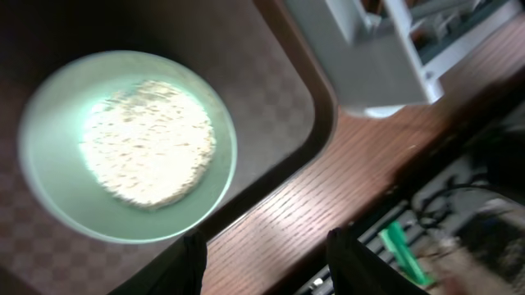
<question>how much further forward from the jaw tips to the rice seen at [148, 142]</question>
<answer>about 10.7 cm</answer>
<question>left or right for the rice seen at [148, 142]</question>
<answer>left</answer>
